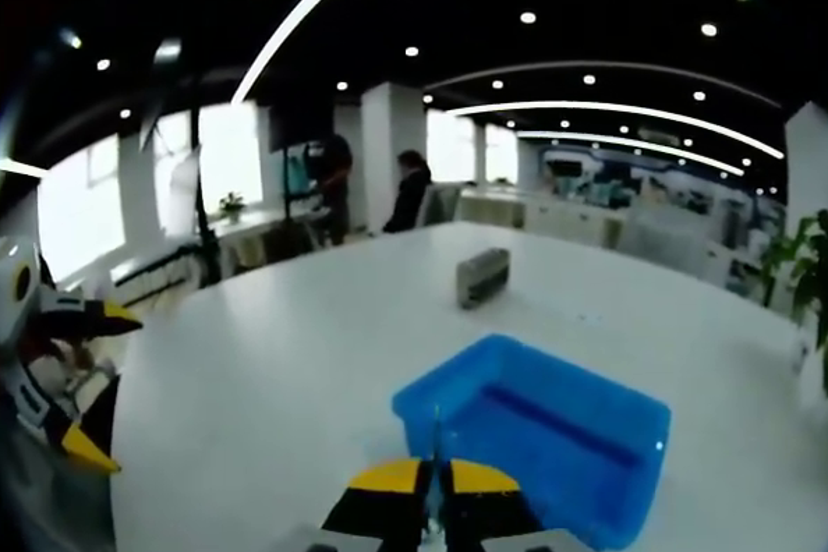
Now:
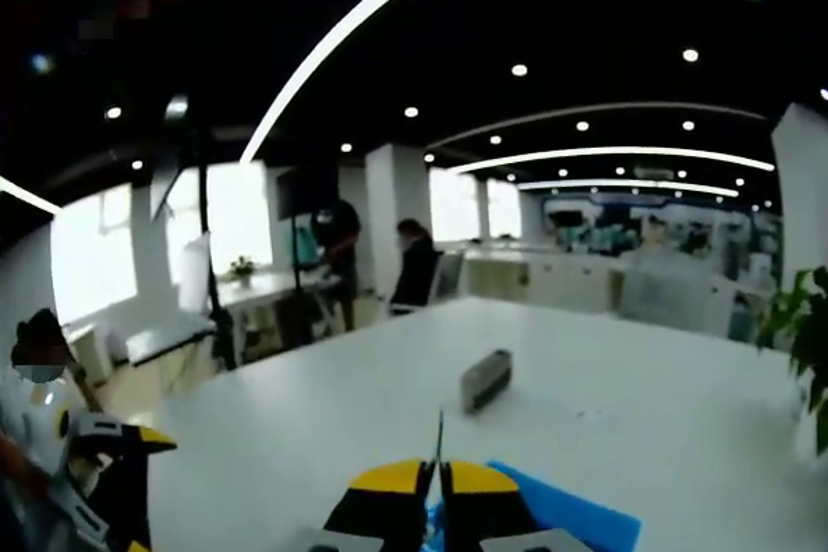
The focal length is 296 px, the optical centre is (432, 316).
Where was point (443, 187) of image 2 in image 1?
[441, 129]
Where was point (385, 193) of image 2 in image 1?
[381, 130]
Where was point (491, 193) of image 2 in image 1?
[489, 138]
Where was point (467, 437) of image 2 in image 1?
[462, 329]
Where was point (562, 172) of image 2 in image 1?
[564, 123]
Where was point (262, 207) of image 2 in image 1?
[253, 146]
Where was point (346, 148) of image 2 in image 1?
[342, 86]
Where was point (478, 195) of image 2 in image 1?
[476, 139]
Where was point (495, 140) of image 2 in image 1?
[497, 84]
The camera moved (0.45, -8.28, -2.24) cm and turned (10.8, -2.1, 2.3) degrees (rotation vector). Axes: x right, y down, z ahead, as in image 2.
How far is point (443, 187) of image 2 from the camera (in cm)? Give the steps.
Match in image 1: (441, 129)
Lens distortion: too large to triangulate
Estimated depth ≈ 518.2 cm
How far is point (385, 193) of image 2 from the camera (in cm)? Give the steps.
Match in image 1: (381, 130)
Lens distortion: too large to triangulate
Estimated depth ≈ 400.0 cm
